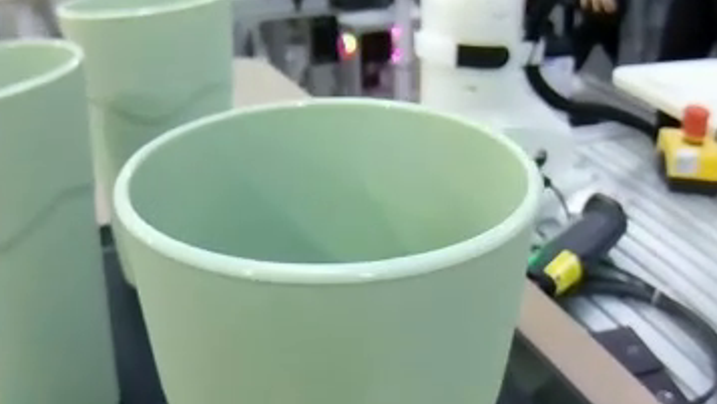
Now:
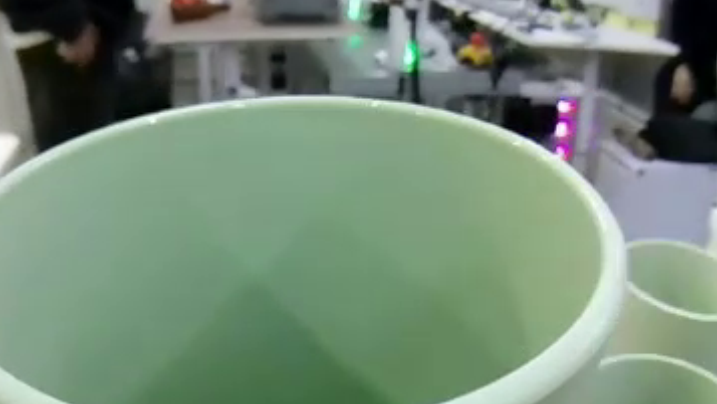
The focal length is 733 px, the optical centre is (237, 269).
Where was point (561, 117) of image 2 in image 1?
[394, 43]
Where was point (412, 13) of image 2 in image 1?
out of view
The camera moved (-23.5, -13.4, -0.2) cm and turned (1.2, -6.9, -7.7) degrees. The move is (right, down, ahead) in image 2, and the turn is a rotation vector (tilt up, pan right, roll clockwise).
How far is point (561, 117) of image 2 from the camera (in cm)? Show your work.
Match in image 1: (394, 43)
Lens distortion: too large to triangulate
Estimated depth ≈ 273.6 cm
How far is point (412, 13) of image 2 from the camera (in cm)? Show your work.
Match in image 1: out of view, so can't triangulate
Estimated depth ≈ 194.3 cm
